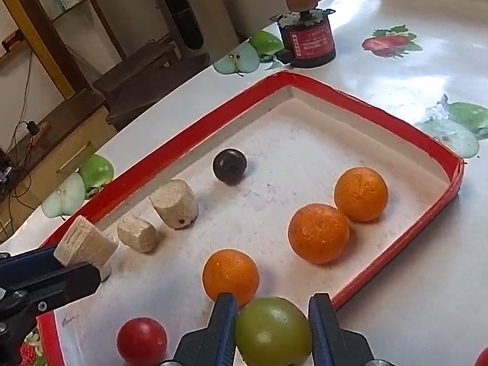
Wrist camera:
Q1. Check whether the block at (174,199) measures more than 5 centimetres from side to side.
A1. No.

Q2. How long would a straight line from the red-rimmed white tray at (300,133) to the green grape at (272,328) be (centimetres)?
A2. roughly 22.4 centimetres

Q3. Tell me how far into the scene the red tomato at (142,336) sits, measured from the camera. In centimetres, please.
A3. It's roughly 18.9 centimetres from the lens.

Q4. What distance is the block at (174,199) from the camera at (centimetres)?
A4. About 25.1 centimetres.

Q5. How far does the camera sit from the green grape at (272,328) (centimetres)?
A5. Maybe 10.4 centimetres.

